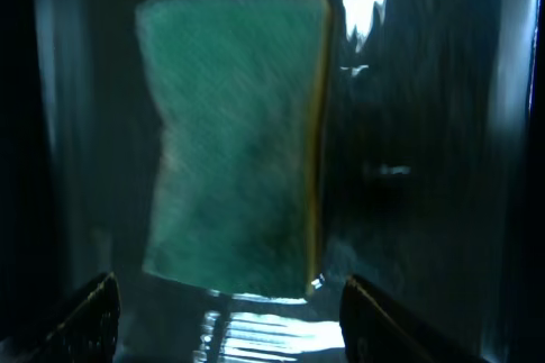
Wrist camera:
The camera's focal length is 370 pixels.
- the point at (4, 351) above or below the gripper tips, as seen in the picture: below
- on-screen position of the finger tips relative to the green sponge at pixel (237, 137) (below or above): below
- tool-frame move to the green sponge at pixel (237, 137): right 3 millimetres; up 31 millimetres; forward 31 millimetres
